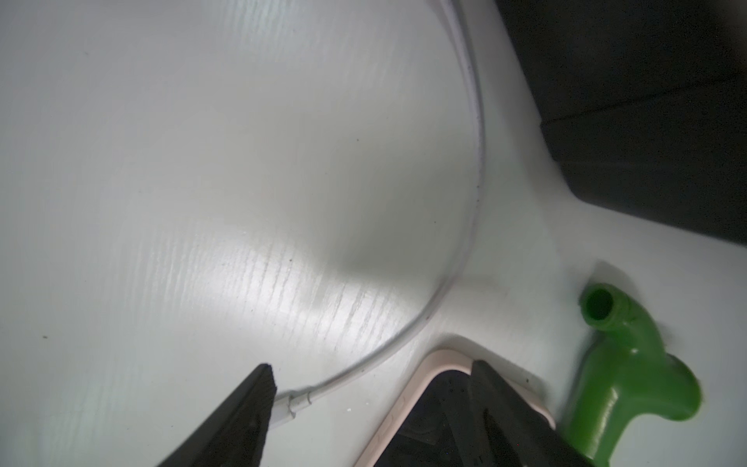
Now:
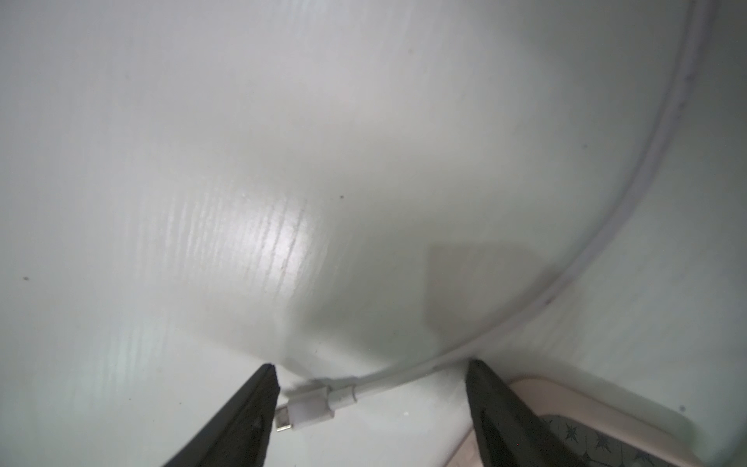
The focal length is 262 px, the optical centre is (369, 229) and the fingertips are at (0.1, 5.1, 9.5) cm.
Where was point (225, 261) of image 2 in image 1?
[209, 309]
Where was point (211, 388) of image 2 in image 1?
[198, 409]
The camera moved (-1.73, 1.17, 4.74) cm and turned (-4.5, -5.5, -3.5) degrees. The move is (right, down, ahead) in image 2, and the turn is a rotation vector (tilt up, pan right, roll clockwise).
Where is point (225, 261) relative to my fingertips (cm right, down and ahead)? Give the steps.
Same point in image 1: (209, 309)
Lens distortion: small
Without the rotation = (209, 309) rotated by (4.5, 5.5, 3.5) degrees = (241, 275)
Disparity in x = 241 − 225 = 16 px
Pixels from centre = 241 − 369 = -128 px
Depth = (focal length × move right − pixels from centre × move ahead) / disparity = (262 × (-1.73) − (-128) × 4.74) / 16 = (-453.26 − (-606.72)) / 16 = 153.46 / 16 = 9.6 cm
Right of the camera = (x − centre x) × depth / focal length = (225 − 369) × 9.6 / 262 = -5.3 cm
Down from the camera = (y − centre y) × depth / focal length = (261 − 229) × 9.6 / 262 = 1.2 cm
From the fingertips = (right, down, depth) − fingertips = (-5.3, 1.2, 9.6) − (0.1, 5.1, 9.5) = (-5.4, -3.9, 0.1) cm
Between the fingers? no
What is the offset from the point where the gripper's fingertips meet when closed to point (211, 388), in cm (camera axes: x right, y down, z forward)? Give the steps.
Same point in image 1: (198, 409)
Lens distortion: small, but non-square pixels can throw off triangulation
Depth ≈ 11.0 cm
Right of the camera ≈ -6.7 cm
Down from the camera ≈ 6.2 cm
From the fingertips = (right, down, depth) − fingertips = (-6.7, 6.2, 11.0) − (0.1, 5.1, 9.5) = (-6.8, 1.1, 1.5) cm
Between the fingers? no
